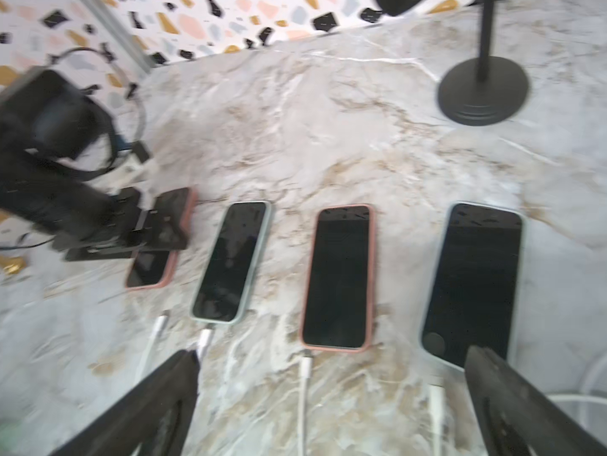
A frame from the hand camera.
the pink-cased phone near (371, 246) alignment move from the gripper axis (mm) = 37 to the right; 91 down
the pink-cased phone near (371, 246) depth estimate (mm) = 309
